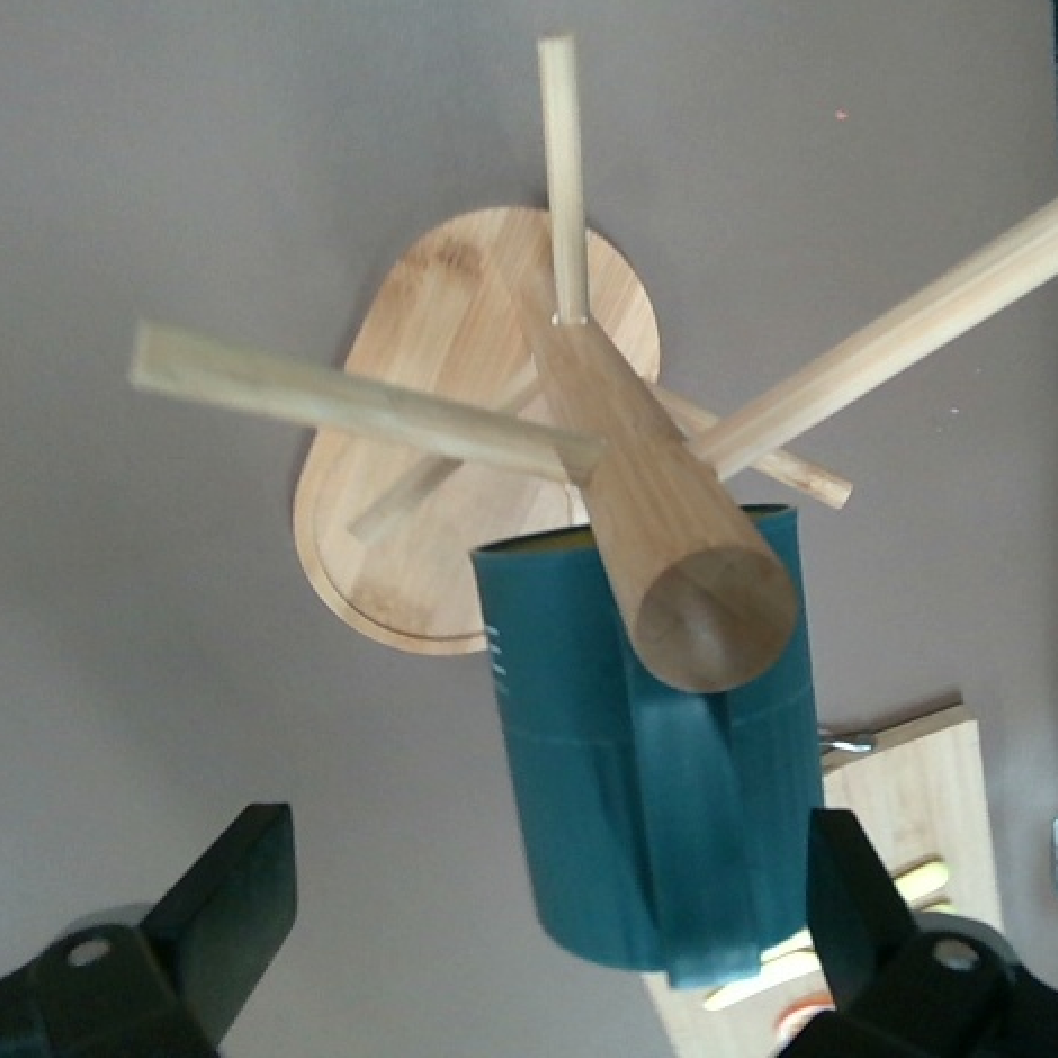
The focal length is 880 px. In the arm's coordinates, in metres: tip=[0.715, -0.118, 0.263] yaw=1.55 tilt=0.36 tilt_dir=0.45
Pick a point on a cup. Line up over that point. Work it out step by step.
Cup: pixel (667, 800)
Going straight down, the gripper lands at: (542, 800)
Error right in the image ≈ 0.022 m
Error up in the image ≈ 0.011 m
Image right, in the arm's axes = (cos(yaw), sin(yaw)) = (cos(1.55), sin(1.55)) = (0.021, 1.000)
Image up, in the arm's axes = (-sin(yaw), cos(yaw)) = (-1.000, 0.021)
Move = error right × image right + error up × image up = 0.022 × (0.021, 1.000) + 0.011 × (-1.000, 0.021) = (-0.011, 0.022) m
Target = tip + move = (0.715, -0.118) + (-0.011, 0.022) = (0.704, -0.096) m
Distance to move = √((-0.011)² + 0.022²) = 0.025 m
Lined up before moving (within 0.02 m)? 0.025 ≥ 0.02, so no
